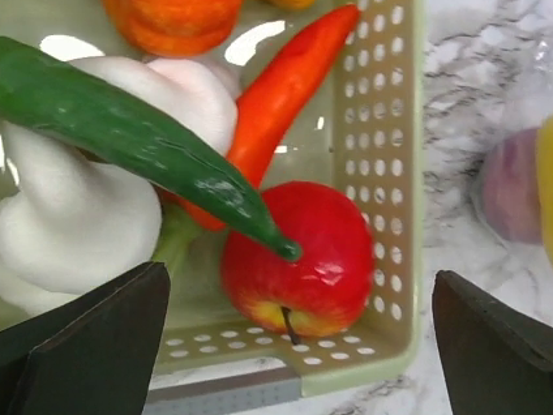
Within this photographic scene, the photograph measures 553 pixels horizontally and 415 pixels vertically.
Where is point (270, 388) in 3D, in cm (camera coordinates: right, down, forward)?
(-0.2, 8.0, 22.4)

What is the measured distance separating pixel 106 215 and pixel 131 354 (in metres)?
0.107

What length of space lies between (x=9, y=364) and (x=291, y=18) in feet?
0.856

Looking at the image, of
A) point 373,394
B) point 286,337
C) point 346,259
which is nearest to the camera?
point 346,259

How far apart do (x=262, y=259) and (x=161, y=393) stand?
7.1cm

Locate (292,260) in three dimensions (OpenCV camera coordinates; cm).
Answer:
(0.7, 2.3, 22.4)

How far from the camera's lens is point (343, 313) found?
0.796ft

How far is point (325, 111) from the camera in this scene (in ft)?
1.017

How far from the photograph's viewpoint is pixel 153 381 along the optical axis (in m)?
0.234

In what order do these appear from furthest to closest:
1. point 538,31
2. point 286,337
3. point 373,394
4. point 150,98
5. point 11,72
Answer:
1. point 538,31
2. point 373,394
3. point 286,337
4. point 150,98
5. point 11,72

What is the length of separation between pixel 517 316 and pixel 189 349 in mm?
195

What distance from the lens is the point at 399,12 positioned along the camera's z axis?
0.249 metres

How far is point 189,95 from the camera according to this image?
235mm

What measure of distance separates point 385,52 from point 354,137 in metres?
0.055

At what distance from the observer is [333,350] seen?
25.4cm

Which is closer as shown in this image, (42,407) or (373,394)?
(42,407)

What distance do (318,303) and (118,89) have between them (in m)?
0.125

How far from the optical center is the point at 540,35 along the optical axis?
1.198ft

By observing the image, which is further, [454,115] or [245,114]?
[454,115]

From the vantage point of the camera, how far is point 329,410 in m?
0.328

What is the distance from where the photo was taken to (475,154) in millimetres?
353

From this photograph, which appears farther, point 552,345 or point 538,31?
point 538,31

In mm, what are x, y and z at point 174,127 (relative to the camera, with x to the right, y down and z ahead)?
(-38, -30, 196)
